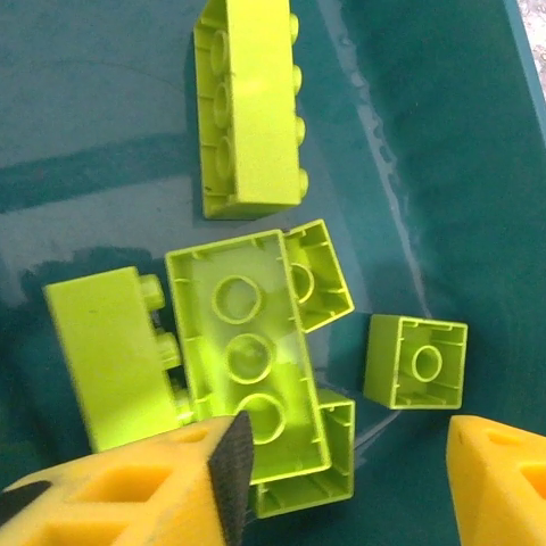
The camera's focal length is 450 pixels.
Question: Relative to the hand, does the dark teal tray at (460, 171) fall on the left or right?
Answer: right

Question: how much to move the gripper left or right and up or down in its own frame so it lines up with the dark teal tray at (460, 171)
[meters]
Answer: right: 0.040 and up: 0.037

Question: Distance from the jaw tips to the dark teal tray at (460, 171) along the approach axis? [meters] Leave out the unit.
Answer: 0.089

